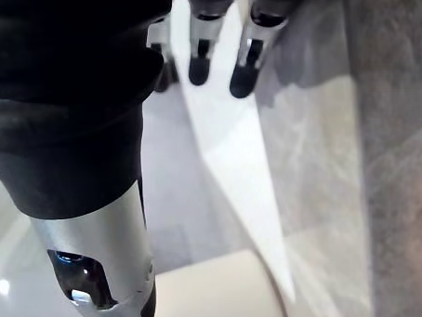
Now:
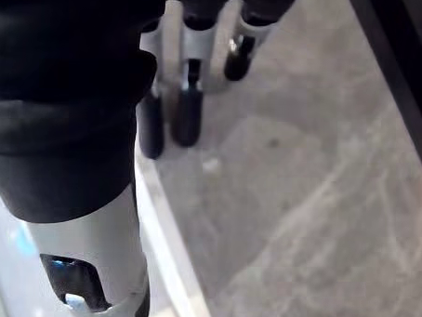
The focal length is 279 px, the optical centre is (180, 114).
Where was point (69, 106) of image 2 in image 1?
on the gripper
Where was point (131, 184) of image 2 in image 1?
on the gripper
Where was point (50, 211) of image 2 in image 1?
on the gripper
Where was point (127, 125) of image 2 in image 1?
on the gripper
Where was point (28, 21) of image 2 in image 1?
on the gripper
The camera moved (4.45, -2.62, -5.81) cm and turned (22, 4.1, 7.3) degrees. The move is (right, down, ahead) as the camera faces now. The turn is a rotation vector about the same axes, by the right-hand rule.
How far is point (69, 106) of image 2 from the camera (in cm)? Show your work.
Same point in image 1: it moves with the camera, so can't triangulate
Depth ≈ 5.5 cm
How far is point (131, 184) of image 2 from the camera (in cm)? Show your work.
Same point in image 1: it moves with the camera, so can't triangulate
Depth ≈ 8.0 cm
